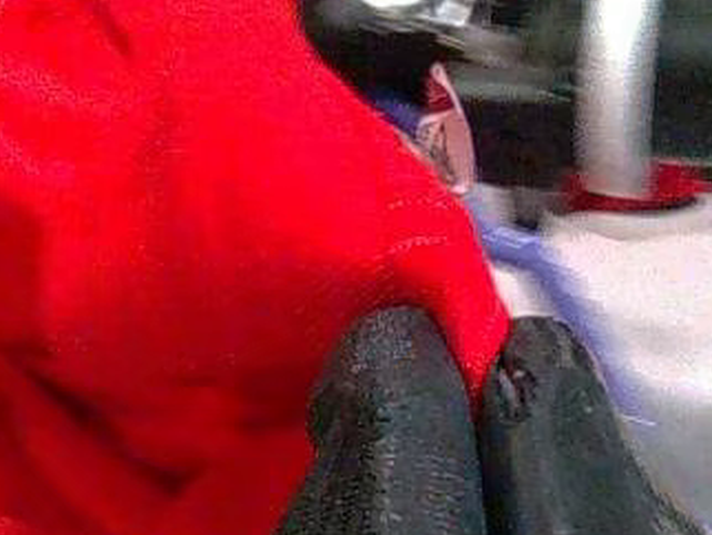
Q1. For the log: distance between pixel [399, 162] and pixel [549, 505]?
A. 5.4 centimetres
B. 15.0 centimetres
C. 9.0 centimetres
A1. A.

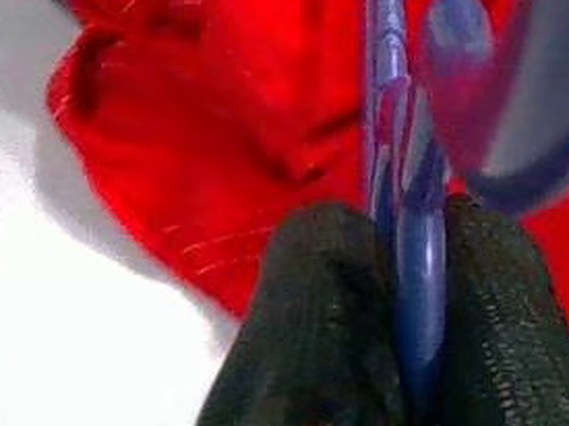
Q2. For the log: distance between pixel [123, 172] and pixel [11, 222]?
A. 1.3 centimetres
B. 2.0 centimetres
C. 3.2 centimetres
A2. C.

